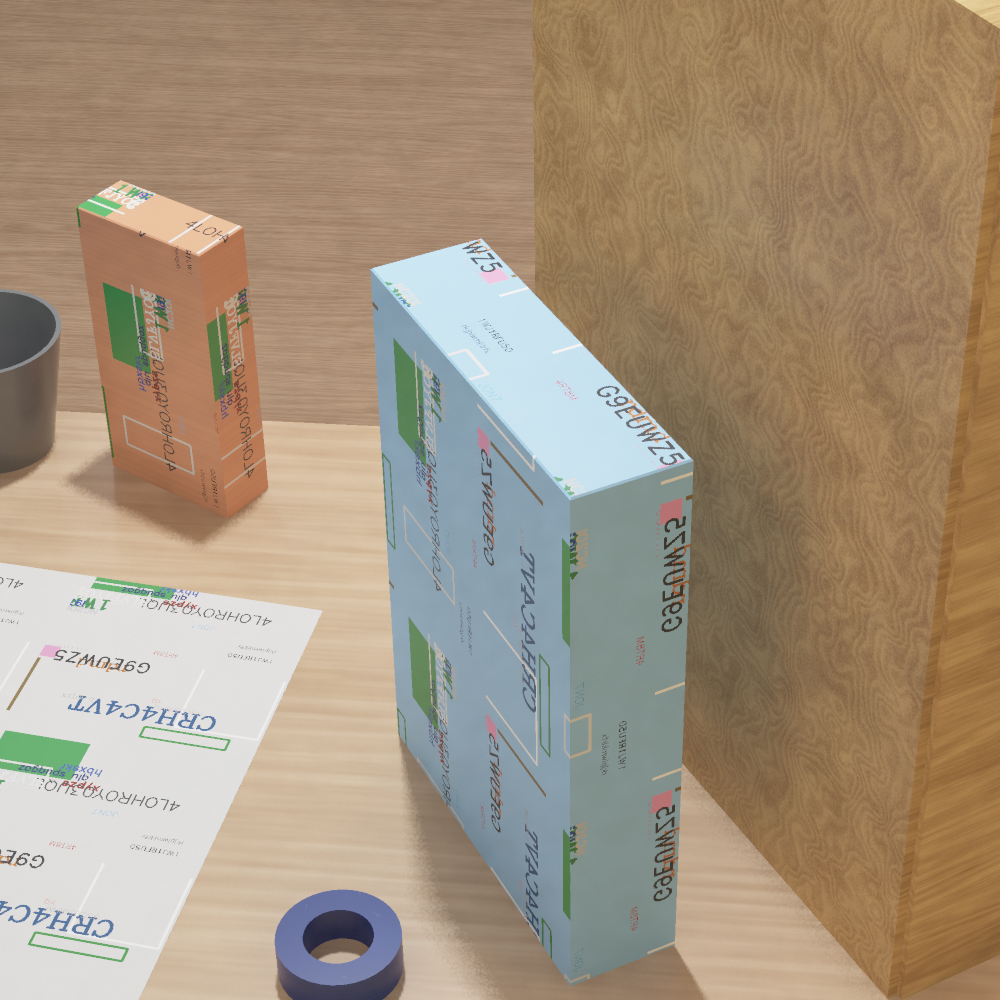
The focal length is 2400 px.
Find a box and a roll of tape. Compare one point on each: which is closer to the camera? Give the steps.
Box: at (535, 601), depth ≈ 97.1 cm
Roll of tape: at (339, 923), depth ≈ 109.2 cm
Compare the depths: 97.1 < 109.2
Closer to the camera: box
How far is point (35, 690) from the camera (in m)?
1.237
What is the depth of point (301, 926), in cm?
107.9
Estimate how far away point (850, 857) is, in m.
1.054
